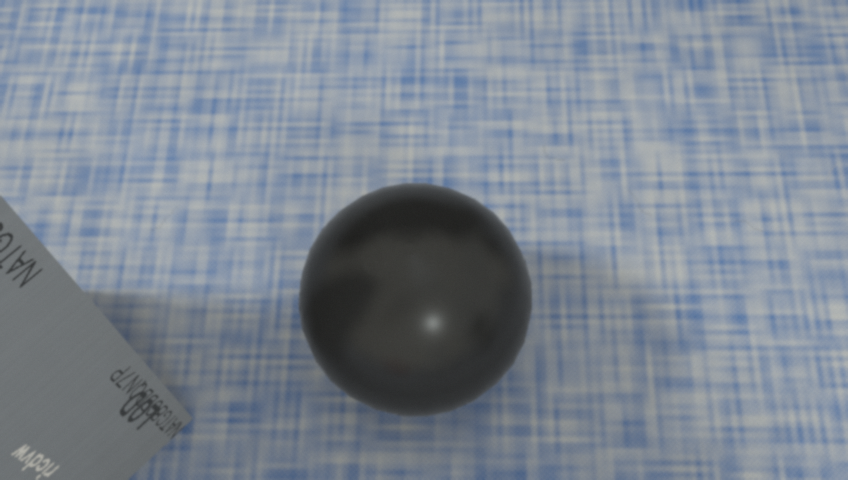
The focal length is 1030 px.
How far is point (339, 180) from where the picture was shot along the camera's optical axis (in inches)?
13.89

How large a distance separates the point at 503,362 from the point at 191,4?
196 mm

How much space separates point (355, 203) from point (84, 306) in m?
0.084

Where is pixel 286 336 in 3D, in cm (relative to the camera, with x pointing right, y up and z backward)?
(-4.4, -3.1, -32.9)

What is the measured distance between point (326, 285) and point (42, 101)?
0.161 metres

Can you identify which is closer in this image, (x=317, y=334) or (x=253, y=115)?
(x=317, y=334)

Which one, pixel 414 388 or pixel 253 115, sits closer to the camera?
pixel 414 388

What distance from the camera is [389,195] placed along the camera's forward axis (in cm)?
28.2

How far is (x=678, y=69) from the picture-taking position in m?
0.367

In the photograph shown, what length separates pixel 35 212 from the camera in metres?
0.352

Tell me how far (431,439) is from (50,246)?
144mm

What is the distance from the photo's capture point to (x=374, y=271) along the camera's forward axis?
266 millimetres

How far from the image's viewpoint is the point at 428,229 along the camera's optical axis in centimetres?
27.0

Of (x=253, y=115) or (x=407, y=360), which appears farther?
(x=253, y=115)

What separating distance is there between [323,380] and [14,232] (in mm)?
141

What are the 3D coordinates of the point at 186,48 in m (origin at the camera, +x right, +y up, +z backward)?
(-0.087, 0.070, -0.379)

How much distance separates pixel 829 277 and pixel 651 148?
71 millimetres

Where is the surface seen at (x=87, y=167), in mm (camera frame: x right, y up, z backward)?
(-117, 25, -359)

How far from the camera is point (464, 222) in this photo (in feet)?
0.901

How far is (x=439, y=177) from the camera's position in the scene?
1.154 ft

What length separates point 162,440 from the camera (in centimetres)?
31.0
